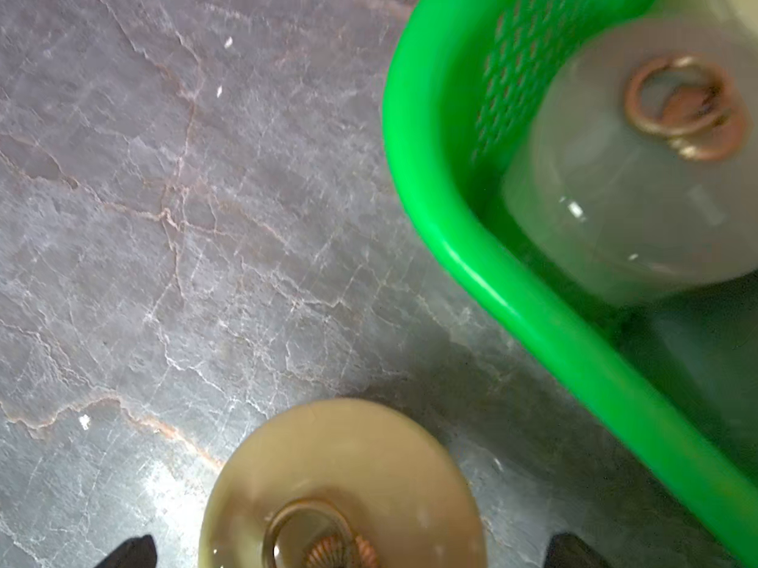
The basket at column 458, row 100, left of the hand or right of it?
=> right
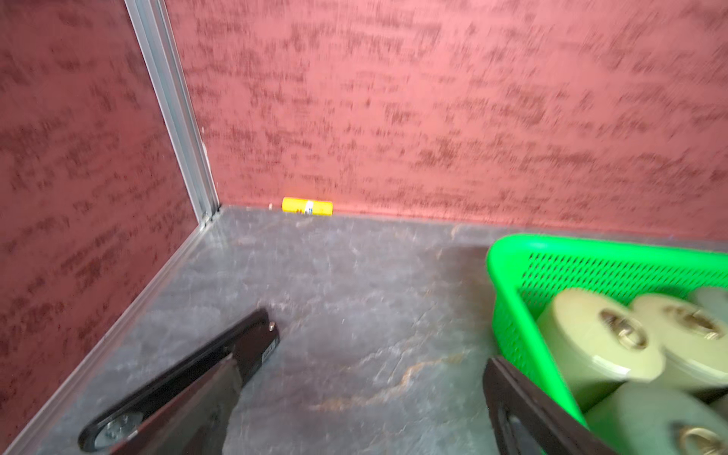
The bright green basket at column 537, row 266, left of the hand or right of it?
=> right
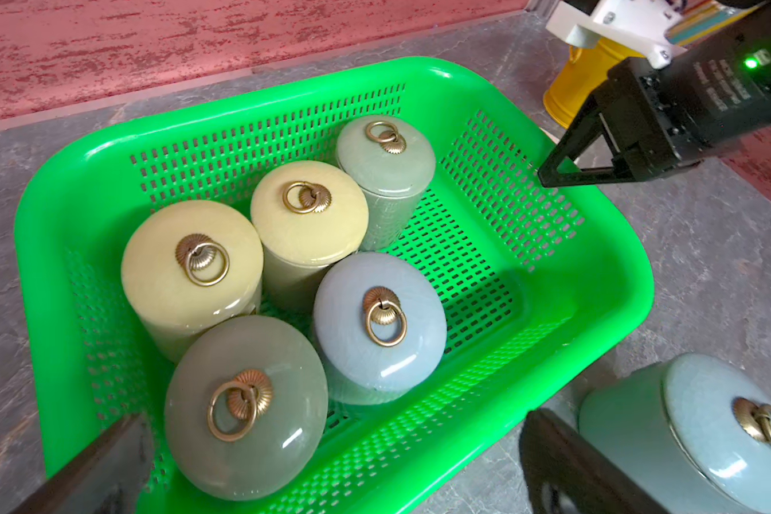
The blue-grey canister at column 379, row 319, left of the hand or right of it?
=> right
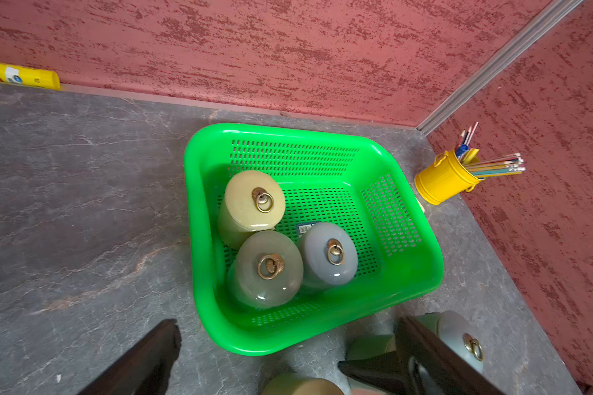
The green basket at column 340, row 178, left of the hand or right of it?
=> right
